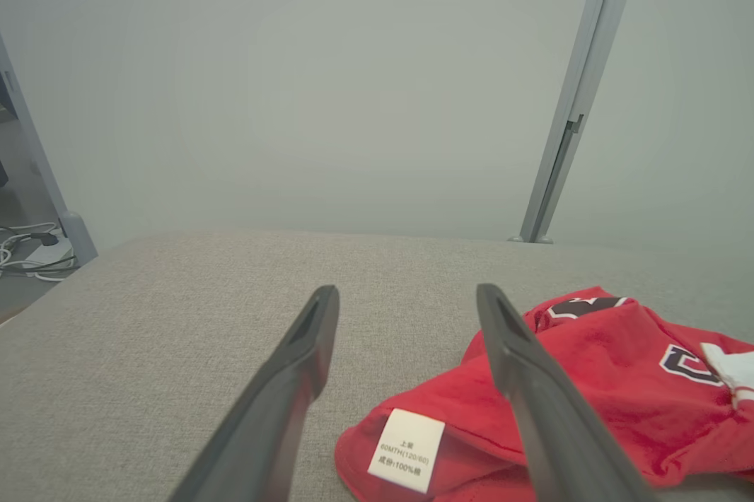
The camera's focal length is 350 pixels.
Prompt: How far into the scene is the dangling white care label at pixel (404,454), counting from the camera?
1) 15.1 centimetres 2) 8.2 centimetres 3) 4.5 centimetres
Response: 1

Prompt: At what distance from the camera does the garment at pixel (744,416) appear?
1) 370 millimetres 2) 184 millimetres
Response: 2

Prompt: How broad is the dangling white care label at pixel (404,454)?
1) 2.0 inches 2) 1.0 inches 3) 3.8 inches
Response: 2

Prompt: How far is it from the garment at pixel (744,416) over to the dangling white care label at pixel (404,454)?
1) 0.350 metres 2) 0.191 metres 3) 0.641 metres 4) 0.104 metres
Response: 2

